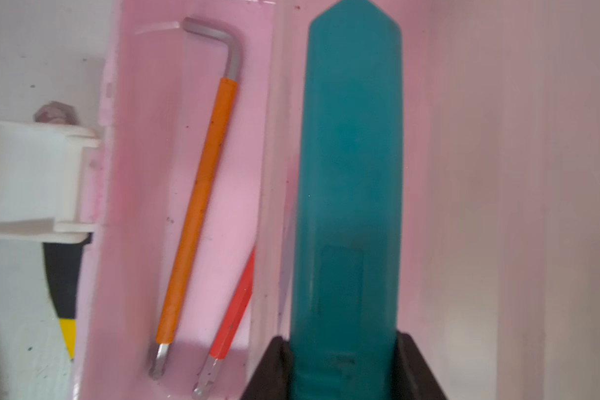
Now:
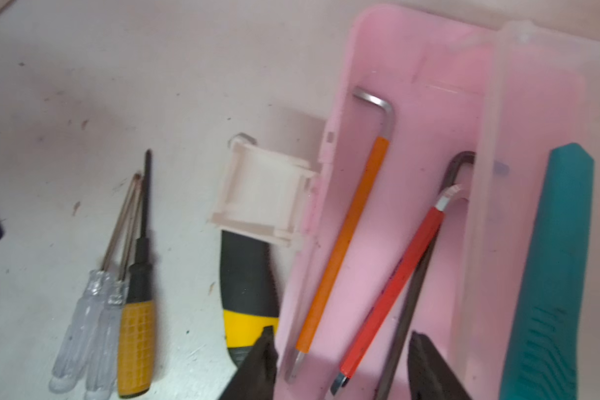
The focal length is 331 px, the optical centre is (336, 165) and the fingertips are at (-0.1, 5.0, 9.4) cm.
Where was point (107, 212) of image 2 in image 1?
out of view
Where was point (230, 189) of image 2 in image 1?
out of view
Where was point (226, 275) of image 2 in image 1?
[55, 279]
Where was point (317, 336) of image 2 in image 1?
[183, 322]
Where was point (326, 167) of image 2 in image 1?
[108, 131]
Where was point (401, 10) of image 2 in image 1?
out of view
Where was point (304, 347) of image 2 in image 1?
[166, 338]
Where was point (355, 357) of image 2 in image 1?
[225, 336]
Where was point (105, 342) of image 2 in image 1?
out of view
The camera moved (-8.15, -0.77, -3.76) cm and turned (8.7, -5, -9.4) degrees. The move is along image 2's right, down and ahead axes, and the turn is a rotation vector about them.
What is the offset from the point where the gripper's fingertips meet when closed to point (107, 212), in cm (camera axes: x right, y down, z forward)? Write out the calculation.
Same point in image 1: out of view, so can't triangulate
Depth ~ 25.8 cm
Right of the camera ~ -17.8 cm
Down from the camera ~ 3.4 cm
From the fingertips = (right, down, depth) - fingertips = (-17.8, 3.4, 25.8) - (-0.1, 5.0, 9.4) = (-17.7, -1.6, 16.4) cm
Between the fingers? no
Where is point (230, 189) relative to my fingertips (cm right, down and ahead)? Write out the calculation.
Same point in image 1: out of view, so can't triangulate
Depth ~ 18.8 cm
Right of the camera = (x - centre x) * depth / focal length = (230 - 336) * 18.8 / 331 = -6.0 cm
Down from the camera = (y - centre y) * depth / focal length = (189 - 165) * 18.8 / 331 = 1.4 cm
From the fingertips = (right, down, depth) - fingertips = (-6.0, 1.4, 18.8) - (-0.1, 5.0, 9.4) = (-5.9, -3.6, 9.4) cm
Between the fingers? no
